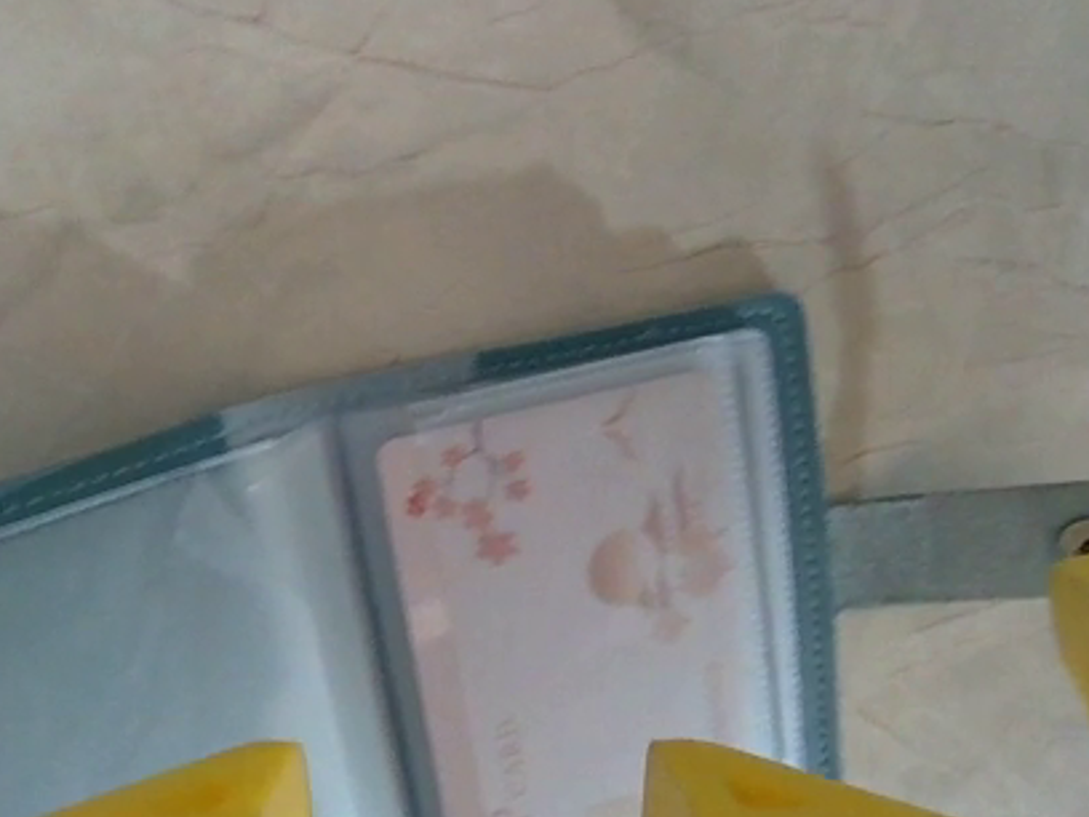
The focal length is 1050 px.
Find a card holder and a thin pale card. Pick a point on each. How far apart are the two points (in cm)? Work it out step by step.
Card holder: at (468, 575), depth: about 16.0 cm
Thin pale card: at (575, 554), depth: about 16.4 cm
Difference across the image: about 1.7 cm
Depth difference = 16.4 - 16.0 = 0.4 cm
Total distance = sqrt(difference across the image^2 + depth difference^2) = sqrt(1.7^2 + 0.4^2) = 1.7 cm
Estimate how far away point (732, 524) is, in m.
0.171
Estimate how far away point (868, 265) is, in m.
0.184
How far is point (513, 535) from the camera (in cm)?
16.0
